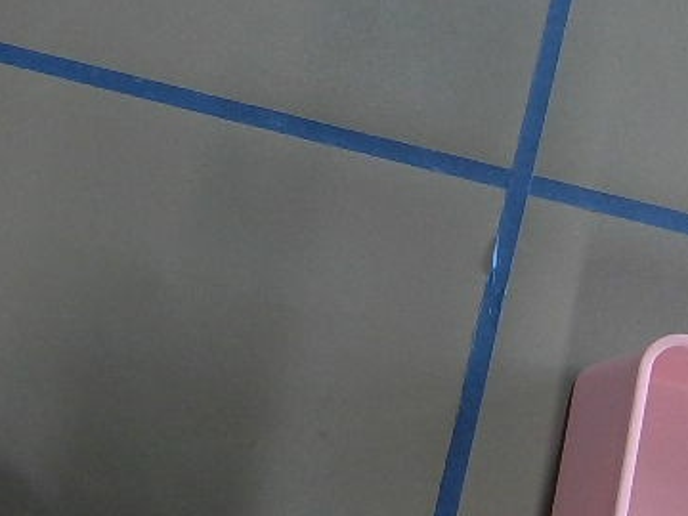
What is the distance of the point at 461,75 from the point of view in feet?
1.428

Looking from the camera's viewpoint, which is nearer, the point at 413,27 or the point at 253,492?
the point at 253,492

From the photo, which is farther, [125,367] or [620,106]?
[620,106]

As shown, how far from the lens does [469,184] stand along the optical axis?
1.406ft

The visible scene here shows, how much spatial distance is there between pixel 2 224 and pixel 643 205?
30.7cm

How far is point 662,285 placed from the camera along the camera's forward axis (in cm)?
42.7

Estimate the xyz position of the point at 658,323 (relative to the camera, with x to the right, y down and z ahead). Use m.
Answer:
(0.148, 0.031, 0.425)

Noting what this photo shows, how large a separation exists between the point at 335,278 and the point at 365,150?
0.064 m

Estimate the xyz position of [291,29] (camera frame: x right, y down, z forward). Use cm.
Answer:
(-2.6, -11.3, 43.4)

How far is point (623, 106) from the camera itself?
1.435 feet

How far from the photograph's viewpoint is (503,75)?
436 mm

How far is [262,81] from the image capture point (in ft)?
1.411

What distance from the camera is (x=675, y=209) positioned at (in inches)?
17.02

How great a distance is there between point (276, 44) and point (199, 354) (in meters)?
0.156

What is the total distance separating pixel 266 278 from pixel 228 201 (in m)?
0.041

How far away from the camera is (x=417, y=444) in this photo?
0.412 meters

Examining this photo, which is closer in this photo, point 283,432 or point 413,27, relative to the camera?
point 283,432

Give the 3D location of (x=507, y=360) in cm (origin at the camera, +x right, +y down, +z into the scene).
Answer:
(7.6, 4.8, 41.9)

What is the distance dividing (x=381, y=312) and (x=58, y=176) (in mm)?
168

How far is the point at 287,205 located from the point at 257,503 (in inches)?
5.46

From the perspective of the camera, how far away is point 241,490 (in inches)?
15.99
